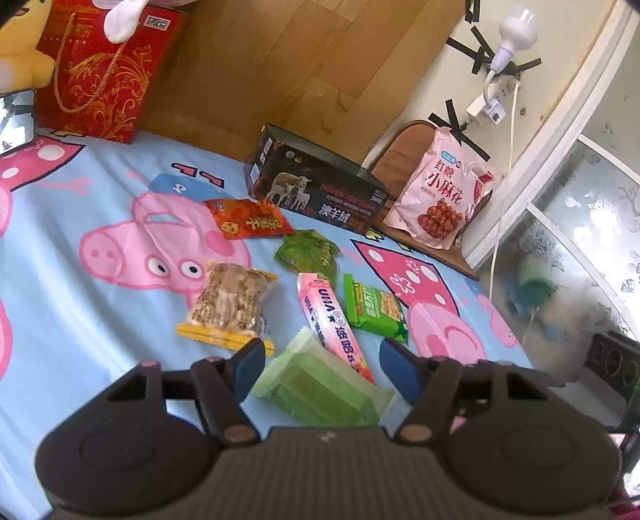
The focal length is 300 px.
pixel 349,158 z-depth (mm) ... 565
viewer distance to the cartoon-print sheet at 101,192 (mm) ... 217
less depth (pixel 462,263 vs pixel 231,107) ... pixel 231,107
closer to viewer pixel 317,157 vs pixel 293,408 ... pixel 293,408
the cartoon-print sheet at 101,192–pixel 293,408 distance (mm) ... 259
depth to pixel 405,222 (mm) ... 590
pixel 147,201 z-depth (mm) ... 252
